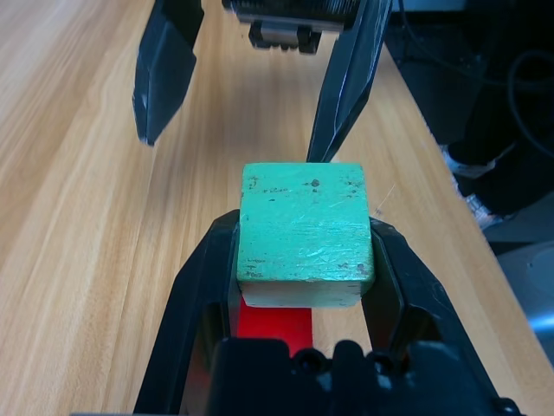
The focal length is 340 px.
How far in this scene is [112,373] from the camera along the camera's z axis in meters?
0.182

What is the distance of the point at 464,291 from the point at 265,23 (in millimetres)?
199

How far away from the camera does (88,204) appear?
0.251 metres

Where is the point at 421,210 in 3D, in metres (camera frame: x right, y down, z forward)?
(0.110, 0.000, 0.258)

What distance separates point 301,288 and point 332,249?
1.6 cm

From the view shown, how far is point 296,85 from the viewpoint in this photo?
35.4 cm

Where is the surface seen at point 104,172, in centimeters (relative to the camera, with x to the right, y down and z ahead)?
(-13.7, -3.0, 27.2)

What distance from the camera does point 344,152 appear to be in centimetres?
29.5

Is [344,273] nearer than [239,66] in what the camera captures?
Yes

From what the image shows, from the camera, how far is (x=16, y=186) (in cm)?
26.0

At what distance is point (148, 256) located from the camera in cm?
22.6

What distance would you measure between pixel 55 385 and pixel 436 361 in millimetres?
196

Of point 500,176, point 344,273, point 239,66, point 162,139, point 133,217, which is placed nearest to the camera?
point 344,273

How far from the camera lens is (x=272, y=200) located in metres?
0.115

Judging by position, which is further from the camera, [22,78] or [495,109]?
[495,109]

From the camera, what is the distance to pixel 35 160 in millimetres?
277

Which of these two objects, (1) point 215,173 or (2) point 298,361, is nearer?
(2) point 298,361

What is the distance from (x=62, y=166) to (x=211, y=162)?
0.390 ft

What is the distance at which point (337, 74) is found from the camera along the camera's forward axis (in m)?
0.137

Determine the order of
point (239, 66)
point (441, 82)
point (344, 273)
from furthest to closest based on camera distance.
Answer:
point (441, 82) > point (239, 66) > point (344, 273)

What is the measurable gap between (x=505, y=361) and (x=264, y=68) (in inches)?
13.12

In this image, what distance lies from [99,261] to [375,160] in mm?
224

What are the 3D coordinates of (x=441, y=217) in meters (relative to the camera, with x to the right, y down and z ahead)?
(0.123, 0.005, 0.255)
